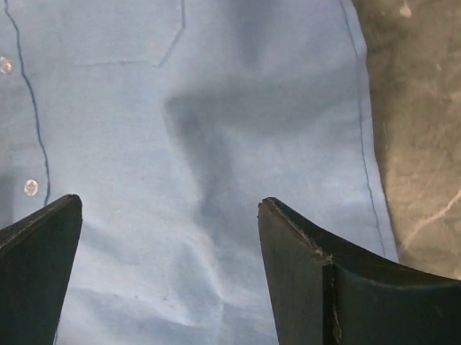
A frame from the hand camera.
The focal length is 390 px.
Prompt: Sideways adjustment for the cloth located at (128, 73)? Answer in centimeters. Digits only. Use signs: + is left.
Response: 2.4

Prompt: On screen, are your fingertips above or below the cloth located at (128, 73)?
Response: below

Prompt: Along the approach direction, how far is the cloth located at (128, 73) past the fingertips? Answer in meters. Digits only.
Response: 0.083

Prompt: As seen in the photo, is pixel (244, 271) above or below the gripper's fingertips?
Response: below

